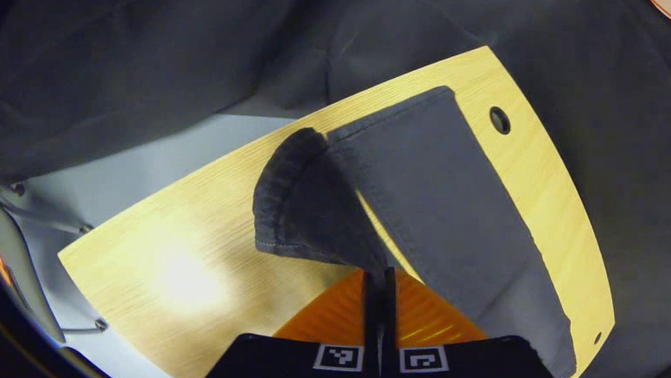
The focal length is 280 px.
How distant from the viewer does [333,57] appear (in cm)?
79.4

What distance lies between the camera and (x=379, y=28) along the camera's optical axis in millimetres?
642

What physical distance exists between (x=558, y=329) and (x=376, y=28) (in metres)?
0.956

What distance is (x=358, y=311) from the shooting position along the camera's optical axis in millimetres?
104

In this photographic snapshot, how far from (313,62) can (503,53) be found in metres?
0.591

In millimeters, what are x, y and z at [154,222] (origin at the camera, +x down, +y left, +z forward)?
(40, 164, 209)

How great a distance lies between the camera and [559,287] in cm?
36.6

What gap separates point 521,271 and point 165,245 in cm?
45.6

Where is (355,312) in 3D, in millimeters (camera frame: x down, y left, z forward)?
(58, -6, 104)

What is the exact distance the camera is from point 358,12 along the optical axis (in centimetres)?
61.6

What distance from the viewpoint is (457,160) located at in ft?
1.122

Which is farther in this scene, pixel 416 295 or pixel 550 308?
pixel 550 308

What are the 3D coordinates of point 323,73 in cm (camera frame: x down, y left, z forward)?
(-44.6, 5.3, 88.1)

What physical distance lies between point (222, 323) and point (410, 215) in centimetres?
23.4

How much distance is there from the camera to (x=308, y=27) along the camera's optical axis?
665mm

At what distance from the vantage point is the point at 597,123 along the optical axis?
368 mm

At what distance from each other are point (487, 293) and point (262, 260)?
0.945 ft

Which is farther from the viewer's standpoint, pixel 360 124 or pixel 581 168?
pixel 581 168

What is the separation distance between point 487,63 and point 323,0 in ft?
1.522

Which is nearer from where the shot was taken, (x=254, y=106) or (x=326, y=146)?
(x=326, y=146)

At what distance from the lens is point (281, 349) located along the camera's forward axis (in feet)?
0.244

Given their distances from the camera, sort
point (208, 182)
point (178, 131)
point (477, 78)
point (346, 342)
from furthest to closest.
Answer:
point (178, 131)
point (477, 78)
point (208, 182)
point (346, 342)

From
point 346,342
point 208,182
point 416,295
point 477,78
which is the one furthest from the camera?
point 477,78
